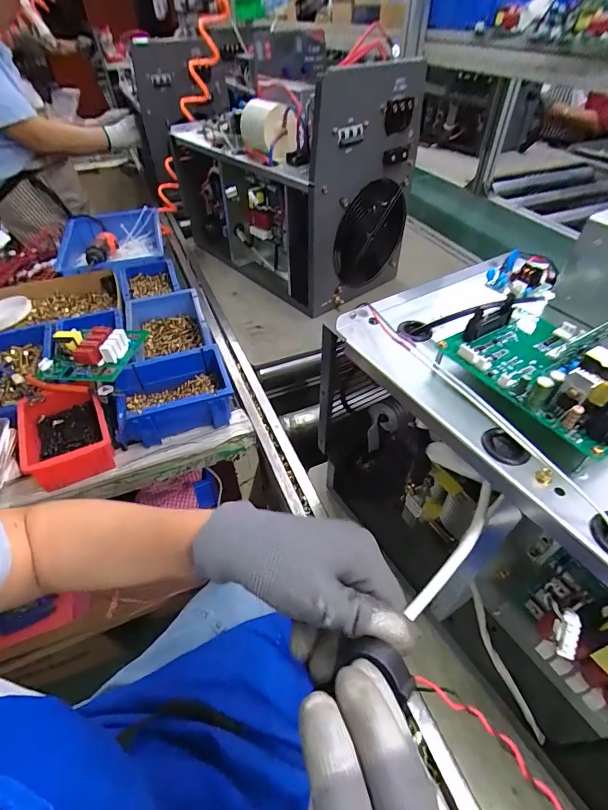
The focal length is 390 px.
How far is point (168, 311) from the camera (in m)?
0.62
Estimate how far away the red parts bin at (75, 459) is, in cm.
52.5
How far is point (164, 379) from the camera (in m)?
0.52
